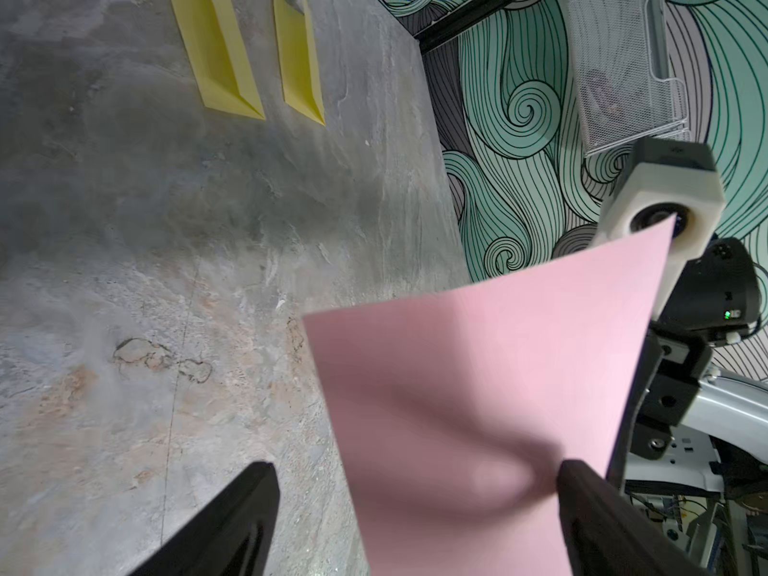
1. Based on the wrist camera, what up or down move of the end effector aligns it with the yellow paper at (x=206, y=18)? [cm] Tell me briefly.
Target offset 15.8 cm up.
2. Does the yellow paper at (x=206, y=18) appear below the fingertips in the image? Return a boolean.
False.
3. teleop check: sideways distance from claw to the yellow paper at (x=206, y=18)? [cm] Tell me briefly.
Approximately 17.5 cm to the left.
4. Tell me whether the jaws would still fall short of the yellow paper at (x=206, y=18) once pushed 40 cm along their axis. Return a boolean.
false
